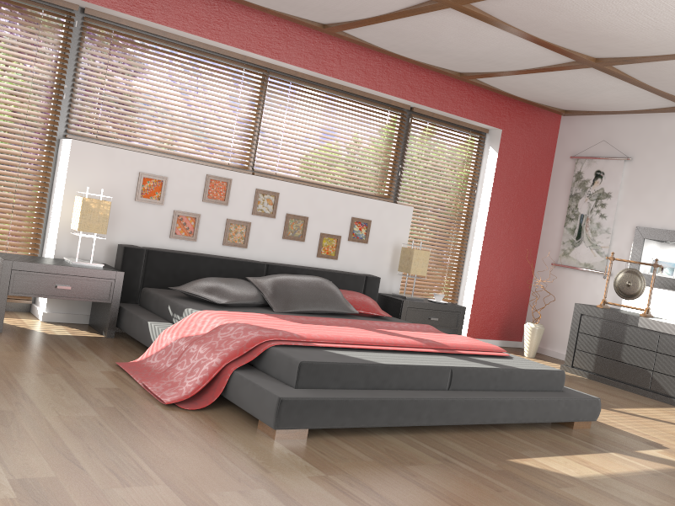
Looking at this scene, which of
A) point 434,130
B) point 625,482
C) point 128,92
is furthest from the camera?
point 434,130

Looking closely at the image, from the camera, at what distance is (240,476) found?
266 cm

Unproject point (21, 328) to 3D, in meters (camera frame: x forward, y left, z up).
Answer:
(4.59, 1.91, -0.46)

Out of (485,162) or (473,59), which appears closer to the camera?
(473,59)

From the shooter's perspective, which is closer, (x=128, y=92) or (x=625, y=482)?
(x=625, y=482)

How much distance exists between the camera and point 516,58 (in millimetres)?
5390

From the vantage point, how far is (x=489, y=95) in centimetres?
698

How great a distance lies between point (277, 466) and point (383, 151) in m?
4.19

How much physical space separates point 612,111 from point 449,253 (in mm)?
1971

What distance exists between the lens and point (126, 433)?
294 centimetres

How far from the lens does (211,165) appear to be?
5.72 meters

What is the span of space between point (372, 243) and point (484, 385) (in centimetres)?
251

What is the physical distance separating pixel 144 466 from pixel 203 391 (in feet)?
3.05

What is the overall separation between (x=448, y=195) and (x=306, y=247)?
6.10ft

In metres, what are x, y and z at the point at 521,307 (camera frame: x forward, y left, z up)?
(7.58, -1.88, -0.56)

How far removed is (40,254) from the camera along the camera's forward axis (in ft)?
17.0

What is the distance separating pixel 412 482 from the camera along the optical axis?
9.43 feet

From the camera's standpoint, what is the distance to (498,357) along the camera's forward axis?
4458 mm

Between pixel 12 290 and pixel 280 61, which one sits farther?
pixel 280 61

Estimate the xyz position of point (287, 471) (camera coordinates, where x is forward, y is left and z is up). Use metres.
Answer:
(2.78, 0.18, -0.81)

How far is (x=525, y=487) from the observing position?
3.04 metres

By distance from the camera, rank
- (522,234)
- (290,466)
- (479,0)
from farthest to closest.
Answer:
(522,234), (479,0), (290,466)

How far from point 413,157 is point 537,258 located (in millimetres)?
1804
